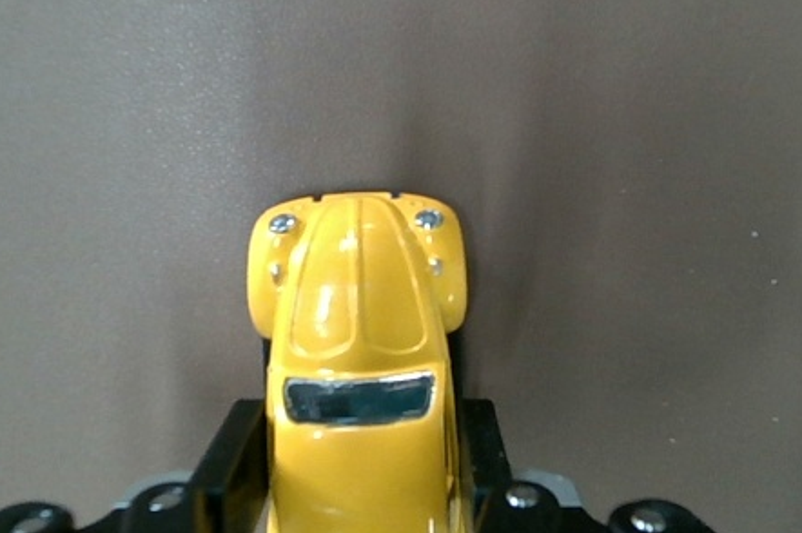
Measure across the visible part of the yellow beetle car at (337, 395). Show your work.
Actual span ≈ 3.7 cm
Opposite edges: (267, 397), (452, 393)
Apparent span = √((452 - 267)² + (397 - 393)²) = 185 px
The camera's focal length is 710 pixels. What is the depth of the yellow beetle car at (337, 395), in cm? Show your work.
Distance = focal length × actual span / apparent span = 710 × 3.7 / 185 = 14.2 cm
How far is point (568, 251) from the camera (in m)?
0.171
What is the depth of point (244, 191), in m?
0.166
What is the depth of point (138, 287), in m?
0.167
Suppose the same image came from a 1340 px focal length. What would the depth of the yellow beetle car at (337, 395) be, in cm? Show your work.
Distance = focal length × actual span / apparent span = 1340 × 3.7 / 185 = 26.8 cm
